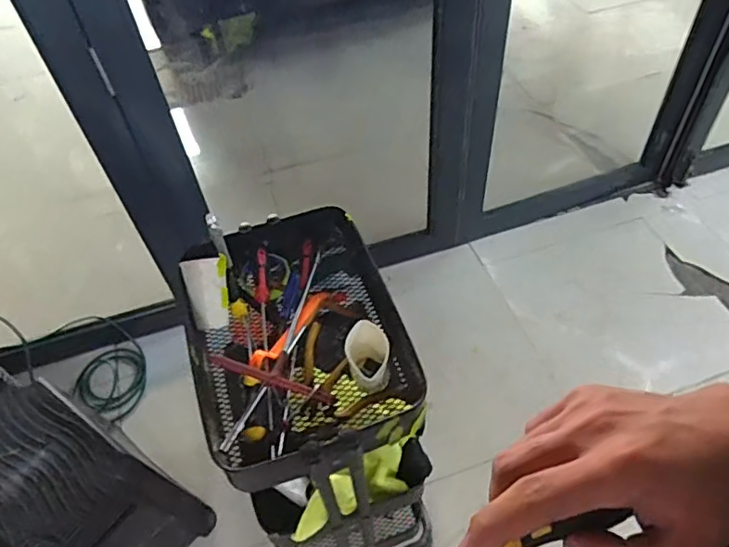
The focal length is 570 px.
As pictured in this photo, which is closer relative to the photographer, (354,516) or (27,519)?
(354,516)

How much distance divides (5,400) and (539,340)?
138.8 cm

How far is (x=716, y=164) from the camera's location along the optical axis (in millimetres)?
1963

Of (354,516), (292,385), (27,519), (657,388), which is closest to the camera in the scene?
(292,385)

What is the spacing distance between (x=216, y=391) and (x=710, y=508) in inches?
28.23

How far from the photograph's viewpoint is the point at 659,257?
1.804 metres

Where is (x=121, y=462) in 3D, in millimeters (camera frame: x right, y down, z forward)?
(-488, 379, 1137)

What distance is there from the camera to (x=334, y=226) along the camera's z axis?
1002mm

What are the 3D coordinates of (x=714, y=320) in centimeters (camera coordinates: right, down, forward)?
(104.2, 13.9, 168.2)

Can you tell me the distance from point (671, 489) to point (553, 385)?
149.5 cm

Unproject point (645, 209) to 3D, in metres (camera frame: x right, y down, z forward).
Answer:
(0.953, -0.216, 1.921)

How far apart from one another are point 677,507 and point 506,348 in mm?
1467

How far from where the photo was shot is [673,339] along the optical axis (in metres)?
1.663

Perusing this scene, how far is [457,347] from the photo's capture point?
169.6 centimetres

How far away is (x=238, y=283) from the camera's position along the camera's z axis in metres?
1.007

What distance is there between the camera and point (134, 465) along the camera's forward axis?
1.174 metres

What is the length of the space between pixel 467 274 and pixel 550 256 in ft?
0.893

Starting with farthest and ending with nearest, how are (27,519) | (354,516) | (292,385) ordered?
1. (27,519)
2. (354,516)
3. (292,385)

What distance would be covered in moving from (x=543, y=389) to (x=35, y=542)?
1.309 meters

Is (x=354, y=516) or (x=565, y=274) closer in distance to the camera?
(x=354, y=516)

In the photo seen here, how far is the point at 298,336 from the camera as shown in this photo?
34.76 inches

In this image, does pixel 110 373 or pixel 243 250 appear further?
pixel 110 373

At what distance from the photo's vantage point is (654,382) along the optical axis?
1.632 m
